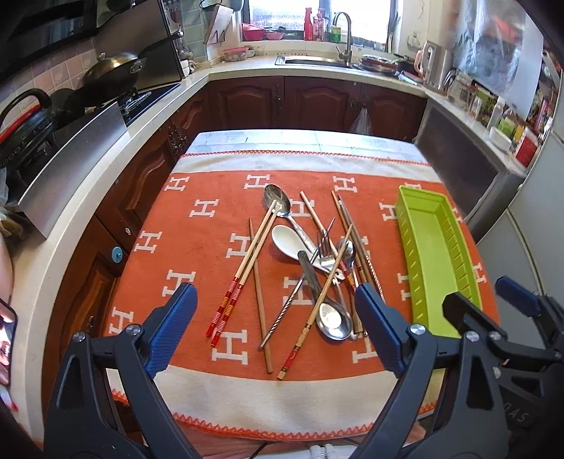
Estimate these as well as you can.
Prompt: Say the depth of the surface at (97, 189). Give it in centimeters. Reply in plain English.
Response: The depth is 30.7 centimetres.

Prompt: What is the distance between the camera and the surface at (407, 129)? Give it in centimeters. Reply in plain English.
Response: I'd estimate 96.0 centimetres.

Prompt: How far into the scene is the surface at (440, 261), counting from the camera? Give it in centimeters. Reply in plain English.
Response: Close to 29.7 centimetres.

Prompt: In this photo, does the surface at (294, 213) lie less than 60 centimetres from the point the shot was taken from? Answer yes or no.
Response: Yes.

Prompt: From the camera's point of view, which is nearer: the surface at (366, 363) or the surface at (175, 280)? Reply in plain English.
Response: The closer one is the surface at (366, 363).

